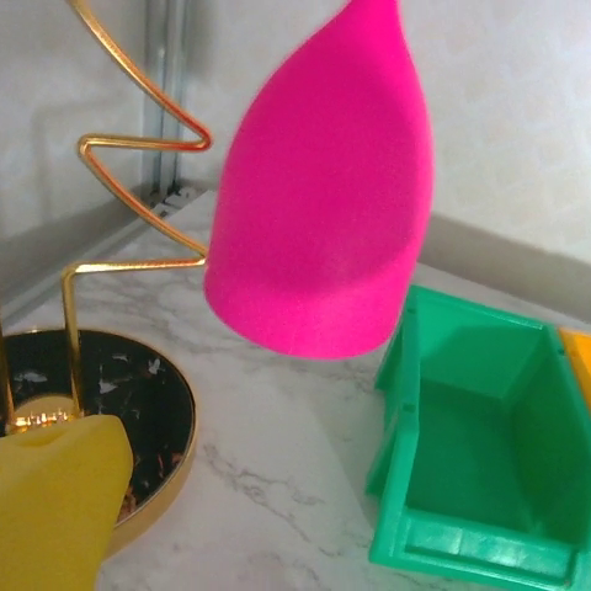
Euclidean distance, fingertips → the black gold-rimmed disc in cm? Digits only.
24.5
